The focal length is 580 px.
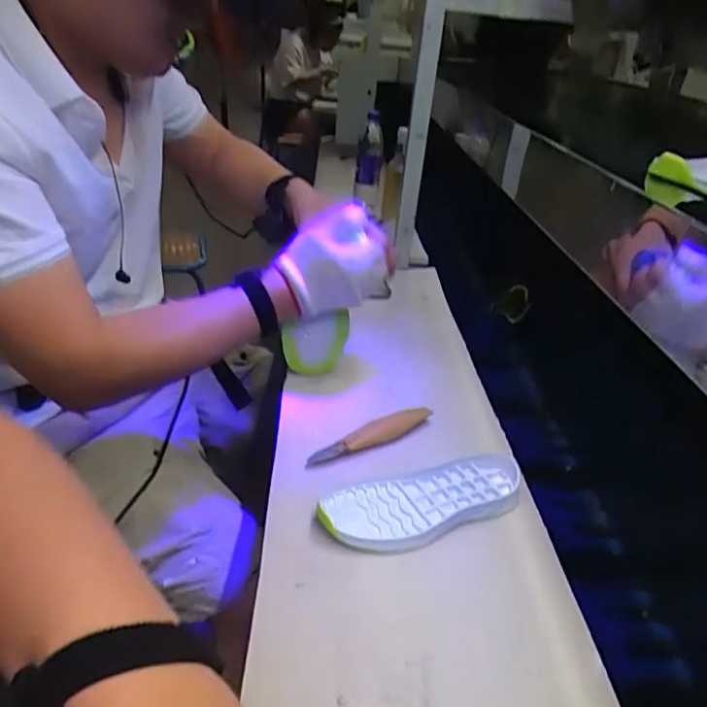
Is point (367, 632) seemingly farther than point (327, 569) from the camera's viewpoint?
No

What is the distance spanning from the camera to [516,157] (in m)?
1.059

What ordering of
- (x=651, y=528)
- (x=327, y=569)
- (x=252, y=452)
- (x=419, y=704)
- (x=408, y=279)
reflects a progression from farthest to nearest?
(x=408, y=279), (x=252, y=452), (x=651, y=528), (x=327, y=569), (x=419, y=704)

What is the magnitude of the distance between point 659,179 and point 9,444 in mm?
515

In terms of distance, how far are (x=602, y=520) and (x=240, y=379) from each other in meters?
0.607

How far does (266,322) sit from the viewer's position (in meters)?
0.684

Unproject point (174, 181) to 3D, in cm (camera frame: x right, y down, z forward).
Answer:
(-30.6, -29.5, 98.7)

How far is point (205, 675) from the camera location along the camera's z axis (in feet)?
0.784

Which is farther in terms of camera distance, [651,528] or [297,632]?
[651,528]

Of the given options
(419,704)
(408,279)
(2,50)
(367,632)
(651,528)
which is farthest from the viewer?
(408,279)

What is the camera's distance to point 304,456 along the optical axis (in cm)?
60.6

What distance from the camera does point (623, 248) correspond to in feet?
2.777

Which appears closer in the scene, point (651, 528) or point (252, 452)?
point (651, 528)

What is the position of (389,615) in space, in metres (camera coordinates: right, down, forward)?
(0.029, 0.207, 0.457)

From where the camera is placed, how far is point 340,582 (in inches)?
18.99

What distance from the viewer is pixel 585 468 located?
0.756 metres

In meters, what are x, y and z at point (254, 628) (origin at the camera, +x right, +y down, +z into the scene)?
(-0.076, 0.213, 0.447)

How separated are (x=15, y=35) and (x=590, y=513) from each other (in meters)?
0.793

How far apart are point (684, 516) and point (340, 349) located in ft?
1.517

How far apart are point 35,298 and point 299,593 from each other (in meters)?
0.382

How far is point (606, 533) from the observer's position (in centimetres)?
66.9

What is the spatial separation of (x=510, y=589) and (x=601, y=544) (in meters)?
0.222

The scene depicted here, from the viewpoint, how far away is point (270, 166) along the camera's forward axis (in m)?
0.893
